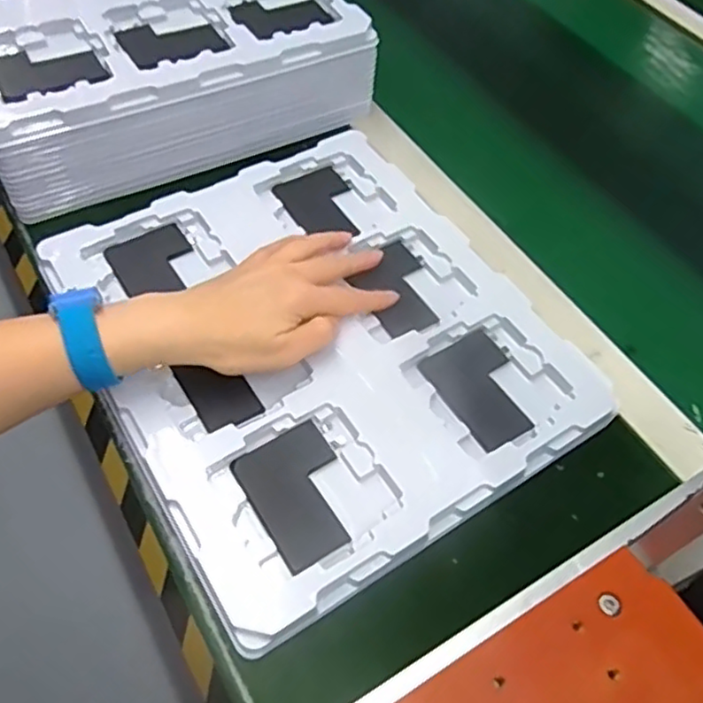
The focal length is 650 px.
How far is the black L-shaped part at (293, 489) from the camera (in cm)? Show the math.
Opposite edges: (269, 441), (335, 550)
Physical span ≈ 7.4 cm
Span in pixels = sqrt((335 - 269)^2 + (550 - 441)^2) = 127 px
Depth = focal length * physical span / span in pixels = 650 * 7.4 / 127 = 37.9 cm
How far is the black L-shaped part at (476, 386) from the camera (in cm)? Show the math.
Opposite edges: (452, 344), (510, 441)
Physical span ≈ 7.5 cm
Span in pixels = sqrt((510 - 452)^2 + (441 - 344)^2) = 113 px
Depth = focal length * physical span / span in pixels = 650 * 7.5 / 113 = 43.1 cm
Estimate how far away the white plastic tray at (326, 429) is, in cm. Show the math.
Opposite edges: (172, 194), (378, 580)
Physical span ≈ 30.0 cm
Span in pixels = sqrt((378 - 172)^2 + (580 - 194)^2) = 438 px
Depth = focal length * physical span / span in pixels = 650 * 30.0 / 438 = 44.5 cm
